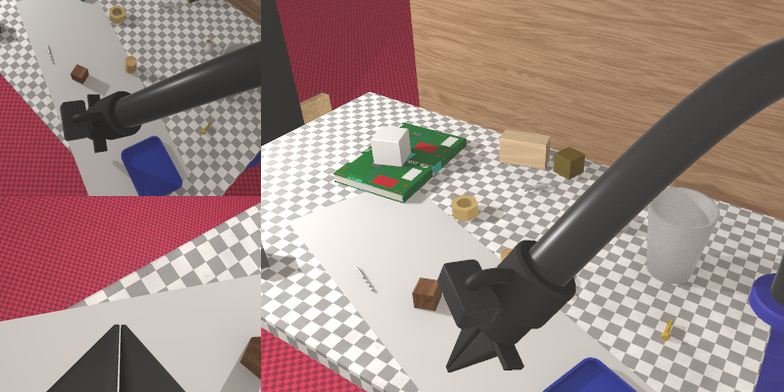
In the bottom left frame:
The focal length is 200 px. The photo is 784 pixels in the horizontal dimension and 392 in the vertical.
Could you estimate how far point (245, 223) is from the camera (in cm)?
23.4

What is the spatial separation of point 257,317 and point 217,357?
0.06 m

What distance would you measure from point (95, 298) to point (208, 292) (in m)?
0.11

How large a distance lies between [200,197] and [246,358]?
135.7cm

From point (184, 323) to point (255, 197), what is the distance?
167.1 cm

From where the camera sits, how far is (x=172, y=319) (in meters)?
0.18

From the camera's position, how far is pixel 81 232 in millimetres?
1028

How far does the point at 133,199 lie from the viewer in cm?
116.9

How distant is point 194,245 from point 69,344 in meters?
0.15

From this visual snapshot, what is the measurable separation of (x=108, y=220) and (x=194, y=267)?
3.218 ft

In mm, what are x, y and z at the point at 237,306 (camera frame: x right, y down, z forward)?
(104, 12, 201)

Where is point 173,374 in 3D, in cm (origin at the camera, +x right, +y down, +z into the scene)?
(3.6, 6.6, 16.7)

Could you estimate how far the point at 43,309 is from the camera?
885 millimetres

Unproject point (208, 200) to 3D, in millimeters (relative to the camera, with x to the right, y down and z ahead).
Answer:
(500, -604, 1325)

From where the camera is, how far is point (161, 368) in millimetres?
79

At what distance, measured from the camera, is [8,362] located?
13.6cm

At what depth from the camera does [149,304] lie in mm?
176

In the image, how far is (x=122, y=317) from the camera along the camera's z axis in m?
0.17
